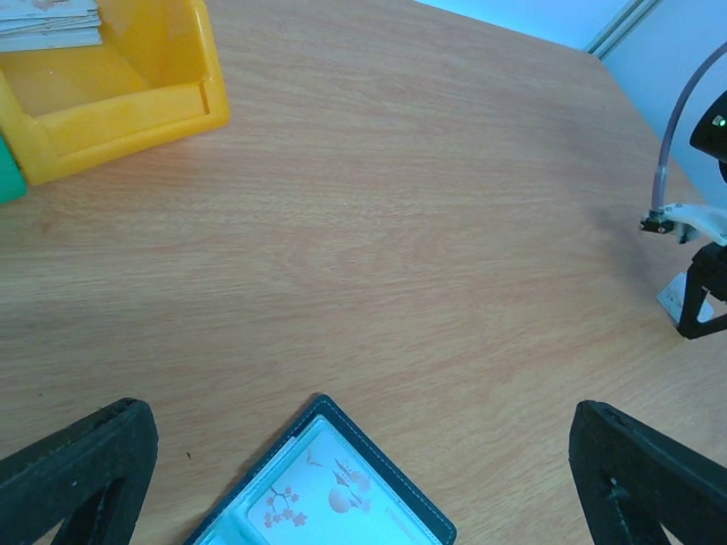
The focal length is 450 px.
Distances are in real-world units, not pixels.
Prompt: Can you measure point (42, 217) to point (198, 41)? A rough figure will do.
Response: 13 centimeters

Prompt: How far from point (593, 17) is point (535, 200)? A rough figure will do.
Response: 49 centimeters

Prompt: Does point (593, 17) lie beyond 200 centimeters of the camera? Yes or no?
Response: no

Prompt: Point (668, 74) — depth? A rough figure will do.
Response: 70 centimeters

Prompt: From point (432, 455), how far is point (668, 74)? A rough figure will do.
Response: 75 centimeters

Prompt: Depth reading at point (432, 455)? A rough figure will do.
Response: 26 centimeters

